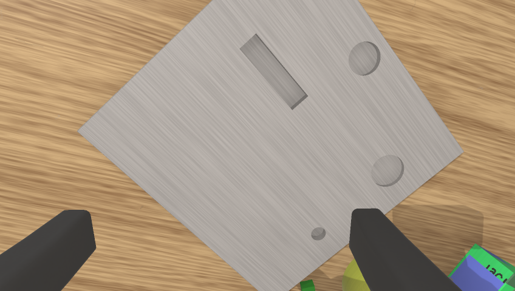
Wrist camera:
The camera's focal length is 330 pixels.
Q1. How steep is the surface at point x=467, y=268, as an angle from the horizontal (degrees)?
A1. 90 deg.

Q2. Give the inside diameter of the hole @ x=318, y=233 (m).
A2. 0.011 m.

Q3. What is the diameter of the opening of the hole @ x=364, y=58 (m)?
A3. 0.022 m.

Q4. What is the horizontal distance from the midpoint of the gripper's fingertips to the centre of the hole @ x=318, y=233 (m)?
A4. 0.103 m.

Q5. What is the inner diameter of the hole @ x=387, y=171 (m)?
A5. 0.025 m.

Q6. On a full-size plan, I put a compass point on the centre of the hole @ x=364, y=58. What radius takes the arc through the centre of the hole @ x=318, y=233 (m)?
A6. 0.131 m.

